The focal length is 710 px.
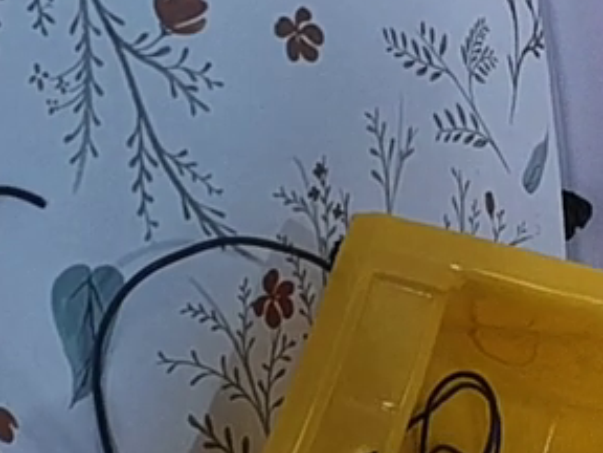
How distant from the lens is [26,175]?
0.486 ft

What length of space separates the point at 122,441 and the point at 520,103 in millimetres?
195

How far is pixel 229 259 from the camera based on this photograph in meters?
0.183

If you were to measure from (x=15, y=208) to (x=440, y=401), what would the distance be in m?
0.152

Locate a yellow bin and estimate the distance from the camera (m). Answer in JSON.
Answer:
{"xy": [497, 365], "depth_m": 0.221}

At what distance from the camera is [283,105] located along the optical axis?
19.4cm

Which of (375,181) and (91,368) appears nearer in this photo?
(91,368)

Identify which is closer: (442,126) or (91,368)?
(91,368)

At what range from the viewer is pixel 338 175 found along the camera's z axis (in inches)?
8.16

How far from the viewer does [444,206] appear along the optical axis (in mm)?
240

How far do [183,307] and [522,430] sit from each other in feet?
0.523

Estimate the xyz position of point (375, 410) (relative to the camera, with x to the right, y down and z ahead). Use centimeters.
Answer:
(1.7, 4.1, 15.8)

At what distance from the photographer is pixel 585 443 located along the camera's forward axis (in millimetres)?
265

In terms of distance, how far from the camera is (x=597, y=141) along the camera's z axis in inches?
12.46

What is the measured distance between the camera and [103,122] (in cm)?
16.0

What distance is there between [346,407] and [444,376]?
8.5 centimetres

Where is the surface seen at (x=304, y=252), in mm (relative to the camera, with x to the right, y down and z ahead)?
(1, 7, 199)

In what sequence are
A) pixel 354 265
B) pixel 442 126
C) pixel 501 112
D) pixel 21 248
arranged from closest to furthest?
pixel 21 248, pixel 354 265, pixel 442 126, pixel 501 112
